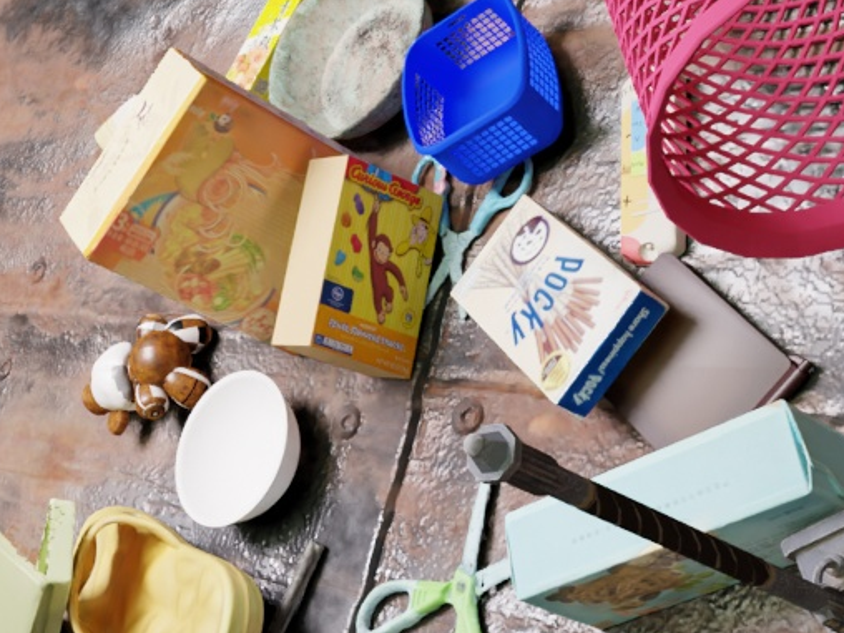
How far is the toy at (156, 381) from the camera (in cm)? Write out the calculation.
Opposite edges: (85, 385), (210, 385)
Actual span across the line of sight ≈ 9.6 cm
Span in pixels = 210 - 85 = 125 px
Focal length ≈ 1520 px
Depth = focal length * actual span / span in pixels = 1520 * 9.6 / 125 = 116.7 cm
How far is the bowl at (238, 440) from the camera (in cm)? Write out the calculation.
Opposite edges: (237, 371), (237, 524)
Actual span across the line of sight ≈ 10.6 cm
Span in pixels = 524 - 371 = 153 px
Depth = focal length * actual span / span in pixels = 1520 * 10.6 / 153 = 105.3 cm
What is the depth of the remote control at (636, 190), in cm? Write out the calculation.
Opposite edges: (624, 79), (683, 253)
Actual span across the line of sight ≈ 10.9 cm
Span in pixels = sqrt((683 - 624)^2 + (253 - 79)^2) = 184 px
Depth = focal length * actual span / span in pixels = 1520 * 10.9 / 184 = 90.0 cm
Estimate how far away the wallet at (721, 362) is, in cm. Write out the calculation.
Opposite edges: (639, 269), (793, 392)
Actual span across the line of sight ≈ 10.9 cm
Span in pixels = sqrt((793 - 639)^2 + (392 - 269)^2) = 197 px
Depth = focal length * actual span / span in pixels = 1520 * 10.9 / 197 = 84.1 cm
